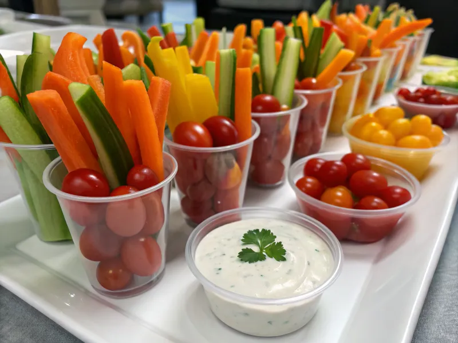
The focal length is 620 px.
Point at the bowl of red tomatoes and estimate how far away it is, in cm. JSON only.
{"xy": [353, 193], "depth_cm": 41.3}
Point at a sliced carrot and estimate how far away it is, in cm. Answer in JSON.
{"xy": [119, 107], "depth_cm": 33.2}
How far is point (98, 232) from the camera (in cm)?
32.2
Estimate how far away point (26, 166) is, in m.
0.361
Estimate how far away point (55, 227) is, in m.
0.387
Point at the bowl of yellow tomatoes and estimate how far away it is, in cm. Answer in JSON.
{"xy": [396, 138], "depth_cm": 48.8}
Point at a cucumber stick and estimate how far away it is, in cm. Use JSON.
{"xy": [103, 135], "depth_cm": 32.2}
